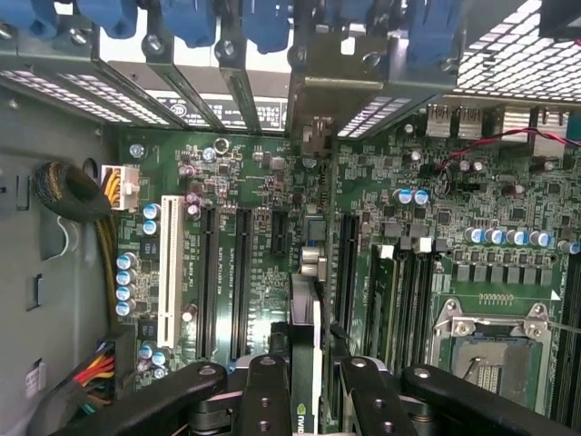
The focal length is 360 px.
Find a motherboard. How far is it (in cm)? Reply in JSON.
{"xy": [437, 263], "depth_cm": 21.7}
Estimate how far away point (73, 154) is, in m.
0.174
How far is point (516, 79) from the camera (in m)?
0.150
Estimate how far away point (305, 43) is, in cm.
9.8
